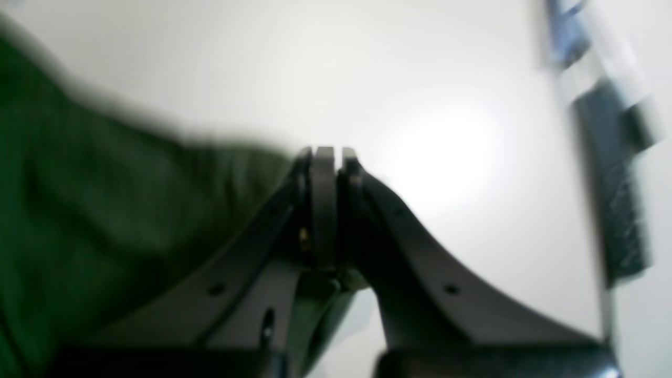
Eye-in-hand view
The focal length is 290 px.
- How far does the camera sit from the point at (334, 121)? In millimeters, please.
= 200
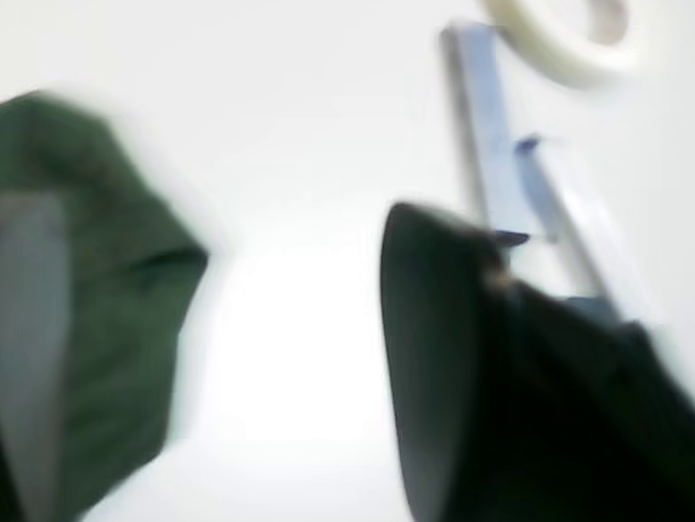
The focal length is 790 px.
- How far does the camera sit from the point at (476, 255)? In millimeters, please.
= 89
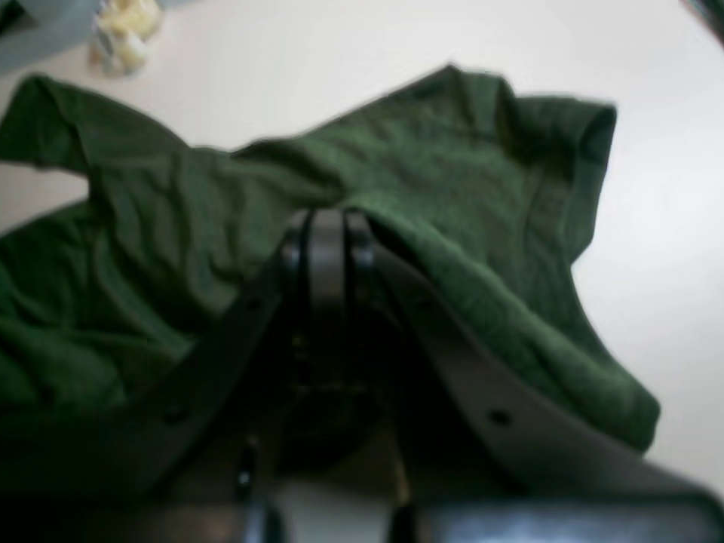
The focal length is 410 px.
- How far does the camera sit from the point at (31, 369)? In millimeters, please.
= 276
